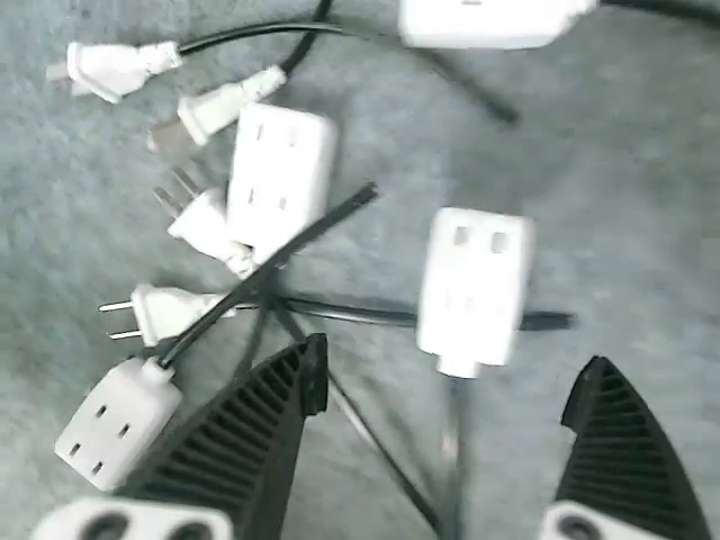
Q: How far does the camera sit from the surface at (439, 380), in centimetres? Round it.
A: ~19cm.
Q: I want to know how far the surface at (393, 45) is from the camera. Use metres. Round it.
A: ~0.18m.
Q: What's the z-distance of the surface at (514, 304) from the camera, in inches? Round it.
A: ~6in.
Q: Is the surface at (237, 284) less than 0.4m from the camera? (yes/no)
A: Yes.
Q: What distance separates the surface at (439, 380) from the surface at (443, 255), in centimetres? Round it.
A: ~5cm.
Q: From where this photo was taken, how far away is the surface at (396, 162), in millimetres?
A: ~186mm.
